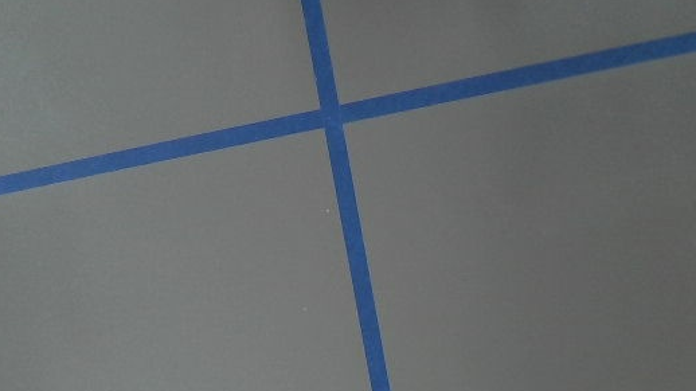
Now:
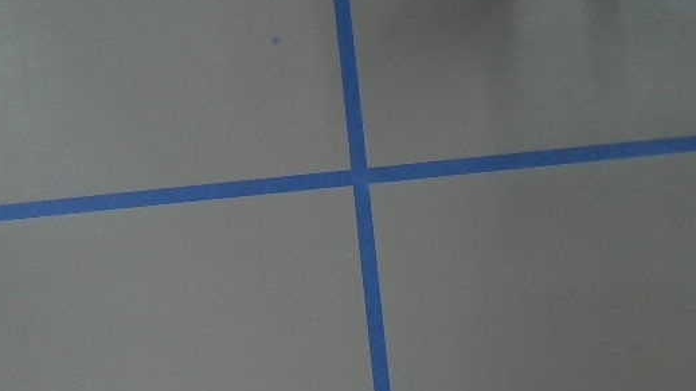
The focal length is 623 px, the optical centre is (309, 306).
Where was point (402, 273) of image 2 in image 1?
[389, 225]
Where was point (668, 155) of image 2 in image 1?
out of view
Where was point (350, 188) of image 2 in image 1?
[320, 131]
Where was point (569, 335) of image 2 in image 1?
[590, 281]
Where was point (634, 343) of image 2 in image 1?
[670, 284]
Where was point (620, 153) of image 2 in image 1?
[644, 56]
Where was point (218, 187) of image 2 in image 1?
[172, 145]
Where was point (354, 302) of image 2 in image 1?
[336, 264]
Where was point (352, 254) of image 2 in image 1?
[330, 208]
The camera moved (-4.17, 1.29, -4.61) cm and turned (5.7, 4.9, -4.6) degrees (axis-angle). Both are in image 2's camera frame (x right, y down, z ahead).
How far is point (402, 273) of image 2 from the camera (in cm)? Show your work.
Same point in image 1: (389, 225)
Lens distortion: small
With the camera's turn undone = (389, 225) rotated by (-5.7, -4.9, 4.6) degrees = (339, 292)
Disparity in x = 339 − 402 = -63 px
Pixels from centre = 339 − 309 = 30 px
Depth = (focal length × move right − pixels from centre × move ahead) ÷ disparity = (623 × (-4.17) − 30 × (-4.61)) ÷ (-63) = (-2597.91 − (-138.3)) ÷ (-63) = -2459.61 ÷ (-63) = 39.0 cm
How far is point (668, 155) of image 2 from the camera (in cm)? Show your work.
Same point in image 1: out of view, so can't triangulate
Depth by eye ≈ 38.9 cm
